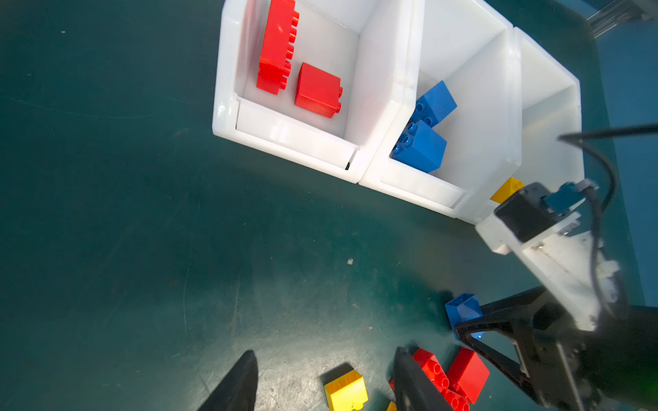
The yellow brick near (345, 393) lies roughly 127 mm from the fingertips.
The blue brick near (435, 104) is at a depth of 241 mm.
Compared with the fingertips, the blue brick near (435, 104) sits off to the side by 115 mm to the right.
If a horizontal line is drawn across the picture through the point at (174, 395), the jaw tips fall above it.
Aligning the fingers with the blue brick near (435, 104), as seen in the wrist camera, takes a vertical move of 74 mm up.
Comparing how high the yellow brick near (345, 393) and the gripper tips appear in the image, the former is lower.
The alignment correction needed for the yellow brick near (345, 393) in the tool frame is 16 mm to the right and 118 mm down.
